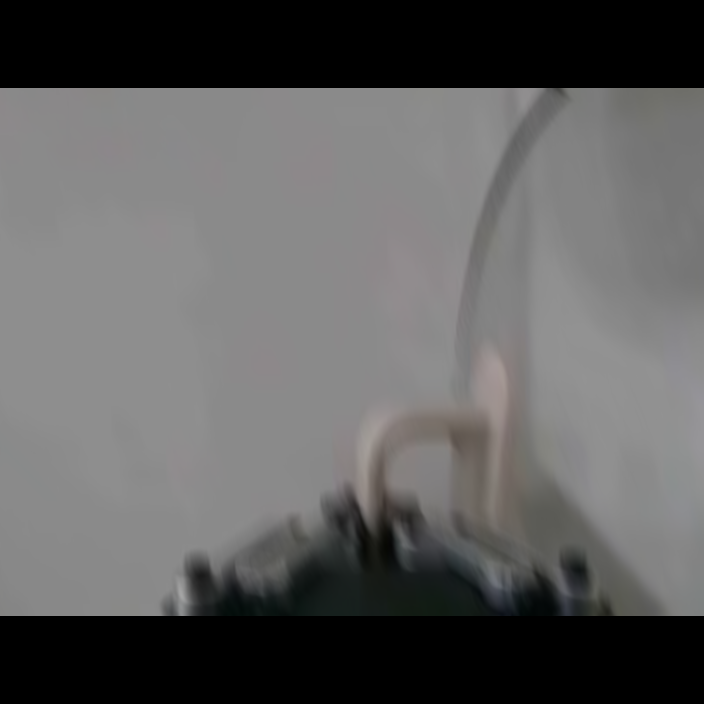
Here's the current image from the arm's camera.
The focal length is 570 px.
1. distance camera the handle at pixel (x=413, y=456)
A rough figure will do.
63 centimetres
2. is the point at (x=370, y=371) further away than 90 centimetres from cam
no
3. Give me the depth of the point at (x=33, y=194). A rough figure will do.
54 centimetres
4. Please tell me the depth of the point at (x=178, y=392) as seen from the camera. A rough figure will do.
60 centimetres
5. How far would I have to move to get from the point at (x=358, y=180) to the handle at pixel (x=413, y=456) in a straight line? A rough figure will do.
30 centimetres
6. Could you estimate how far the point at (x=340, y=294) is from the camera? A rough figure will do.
58 centimetres
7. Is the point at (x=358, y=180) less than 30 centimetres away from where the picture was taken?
no
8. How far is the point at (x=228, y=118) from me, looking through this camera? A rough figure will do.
53 centimetres
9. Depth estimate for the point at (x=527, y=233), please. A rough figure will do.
58 centimetres
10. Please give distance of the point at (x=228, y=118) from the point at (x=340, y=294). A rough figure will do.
20 centimetres
